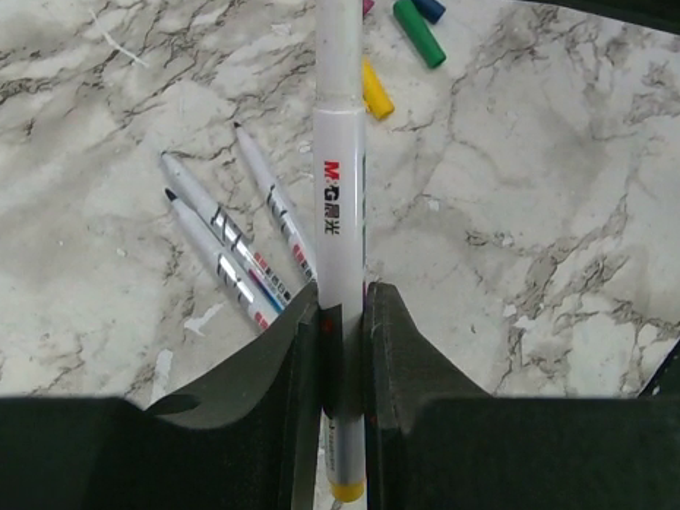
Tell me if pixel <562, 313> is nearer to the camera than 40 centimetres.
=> yep
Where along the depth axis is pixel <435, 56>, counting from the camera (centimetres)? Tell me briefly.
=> Pixel <435, 56> appears at a camera distance of 31.3 centimetres.
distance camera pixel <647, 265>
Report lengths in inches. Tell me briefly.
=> In this image, the depth of pixel <647, 265> is roughly 13.0 inches.
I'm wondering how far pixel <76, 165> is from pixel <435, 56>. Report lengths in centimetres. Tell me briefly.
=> Measured in 3D, the distance from pixel <435, 56> to pixel <76, 165> is 19.2 centimetres.
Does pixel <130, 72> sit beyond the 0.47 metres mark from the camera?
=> nope
